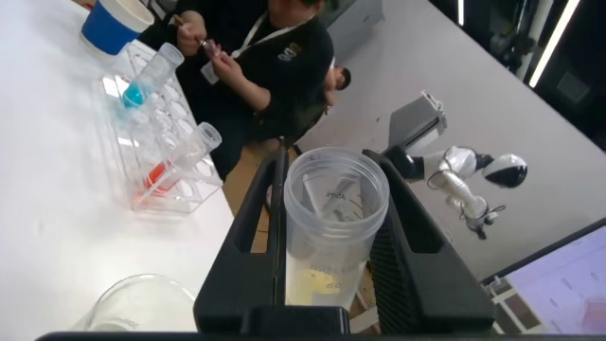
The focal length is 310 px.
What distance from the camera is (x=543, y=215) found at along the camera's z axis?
250.3cm

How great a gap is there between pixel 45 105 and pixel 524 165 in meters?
2.00

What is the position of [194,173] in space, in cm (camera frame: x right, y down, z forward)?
(-12.4, 0.0, 36.2)

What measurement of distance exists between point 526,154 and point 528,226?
615 mm

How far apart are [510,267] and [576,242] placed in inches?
17.49

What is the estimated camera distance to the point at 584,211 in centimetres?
237.5

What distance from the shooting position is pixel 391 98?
10.915 ft

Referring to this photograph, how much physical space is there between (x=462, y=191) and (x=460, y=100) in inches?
77.05

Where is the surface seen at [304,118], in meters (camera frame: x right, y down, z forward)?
(0.034, -0.462, 2.593)

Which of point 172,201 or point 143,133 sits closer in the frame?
point 172,201

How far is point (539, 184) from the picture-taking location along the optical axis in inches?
100.54

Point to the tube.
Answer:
[331,237]

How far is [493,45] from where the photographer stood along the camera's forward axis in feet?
13.61

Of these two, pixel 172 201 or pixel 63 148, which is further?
pixel 172 201

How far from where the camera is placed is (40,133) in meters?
0.32

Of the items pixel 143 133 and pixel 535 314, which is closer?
pixel 143 133

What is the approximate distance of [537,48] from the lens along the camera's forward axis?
3.83 metres

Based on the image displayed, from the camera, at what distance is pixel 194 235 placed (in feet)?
1.31
